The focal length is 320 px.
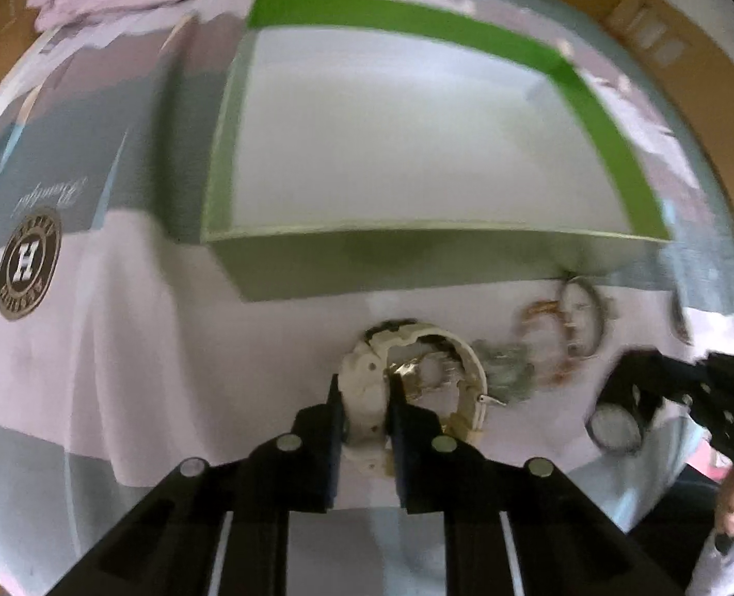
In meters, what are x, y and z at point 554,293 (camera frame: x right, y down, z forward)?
(0.126, -0.003, 0.187)

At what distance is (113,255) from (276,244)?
9.7cm

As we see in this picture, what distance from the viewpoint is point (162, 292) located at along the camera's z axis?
0.409 ft

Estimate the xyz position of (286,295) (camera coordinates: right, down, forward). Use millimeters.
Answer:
(-37, -1, 144)

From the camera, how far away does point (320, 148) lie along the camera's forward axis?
0.180 m

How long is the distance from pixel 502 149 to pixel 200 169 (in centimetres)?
21.5

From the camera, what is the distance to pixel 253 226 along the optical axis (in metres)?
0.158

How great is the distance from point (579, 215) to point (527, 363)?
14.3 cm

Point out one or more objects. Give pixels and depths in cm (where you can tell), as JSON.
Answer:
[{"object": "green box", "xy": [405, 263], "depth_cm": 12.4}, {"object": "pale cloth", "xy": [107, 345], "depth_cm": 10.6}, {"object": "white watch", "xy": [411, 377]}]

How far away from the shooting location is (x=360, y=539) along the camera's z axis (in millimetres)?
125

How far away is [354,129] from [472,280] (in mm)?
124

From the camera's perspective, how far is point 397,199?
0.180m

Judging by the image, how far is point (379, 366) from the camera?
112 millimetres

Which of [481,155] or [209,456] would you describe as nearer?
[209,456]

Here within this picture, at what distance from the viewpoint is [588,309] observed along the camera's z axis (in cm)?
19.2

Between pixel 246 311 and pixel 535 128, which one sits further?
pixel 535 128

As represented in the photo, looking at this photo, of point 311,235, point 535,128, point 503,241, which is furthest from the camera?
point 535,128

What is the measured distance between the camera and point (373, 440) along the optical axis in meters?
0.106
